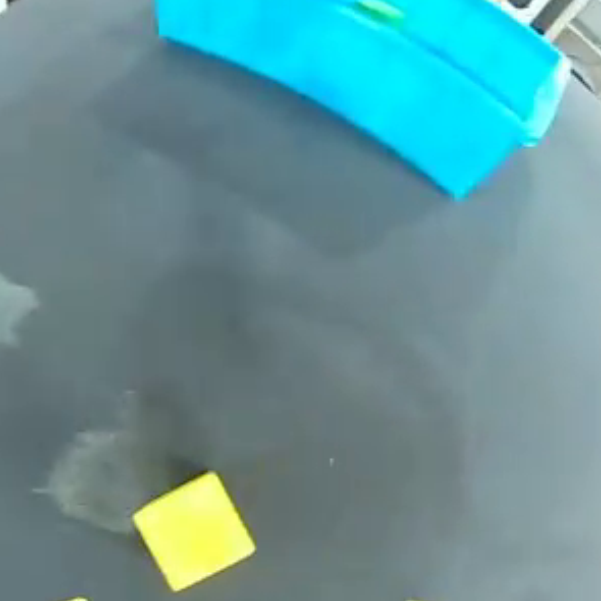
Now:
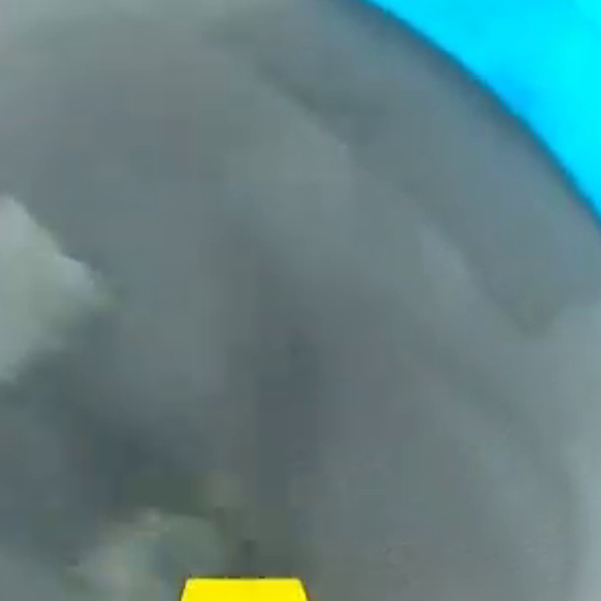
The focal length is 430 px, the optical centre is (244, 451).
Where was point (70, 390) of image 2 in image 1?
[25, 370]
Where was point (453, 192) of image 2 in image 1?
[271, 178]
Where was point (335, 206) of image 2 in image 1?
[182, 211]
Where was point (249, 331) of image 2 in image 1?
[136, 305]
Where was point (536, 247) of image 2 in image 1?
[348, 198]
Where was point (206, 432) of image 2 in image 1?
[119, 376]
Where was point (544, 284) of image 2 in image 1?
[358, 222]
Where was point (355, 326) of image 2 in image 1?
[208, 286]
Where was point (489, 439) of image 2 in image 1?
[329, 340]
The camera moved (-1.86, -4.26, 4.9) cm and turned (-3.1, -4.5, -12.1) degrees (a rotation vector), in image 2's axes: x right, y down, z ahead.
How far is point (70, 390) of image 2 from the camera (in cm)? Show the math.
Match in image 1: (25, 370)
Lens distortion: too large to triangulate
Estimated depth ≈ 11.8 cm
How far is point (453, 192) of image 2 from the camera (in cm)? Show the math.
Match in image 1: (271, 178)
Lens distortion: too large to triangulate
Estimated depth ≈ 11.8 cm
